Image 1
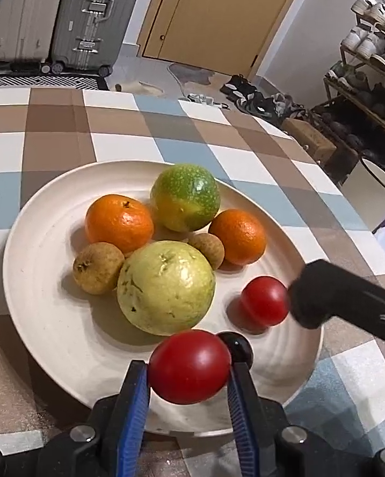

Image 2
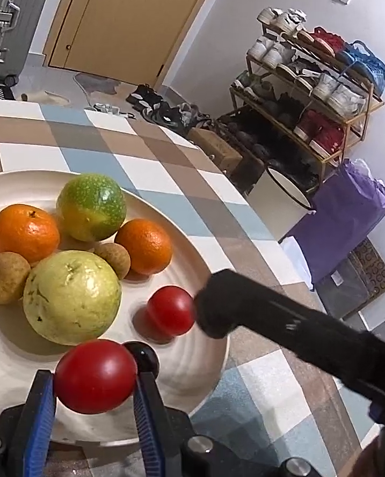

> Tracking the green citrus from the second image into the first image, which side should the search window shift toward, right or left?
right
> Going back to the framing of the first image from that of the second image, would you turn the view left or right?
left
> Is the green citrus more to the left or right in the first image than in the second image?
right
